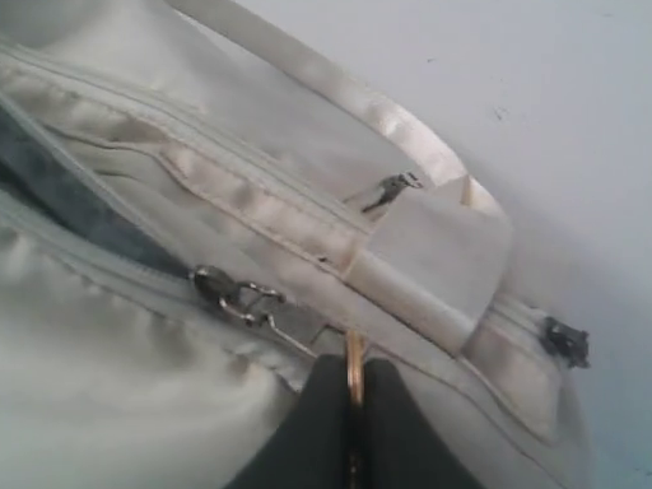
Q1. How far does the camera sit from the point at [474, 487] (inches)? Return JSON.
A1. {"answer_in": 3.0}

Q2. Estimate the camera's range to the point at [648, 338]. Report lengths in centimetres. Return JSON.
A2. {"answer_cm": 31.0}

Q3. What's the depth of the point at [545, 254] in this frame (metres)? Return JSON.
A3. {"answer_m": 0.321}

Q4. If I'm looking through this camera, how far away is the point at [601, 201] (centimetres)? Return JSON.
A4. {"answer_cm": 32.1}

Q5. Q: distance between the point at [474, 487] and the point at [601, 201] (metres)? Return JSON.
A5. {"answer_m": 0.280}

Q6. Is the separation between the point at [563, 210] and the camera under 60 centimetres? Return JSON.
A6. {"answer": true}

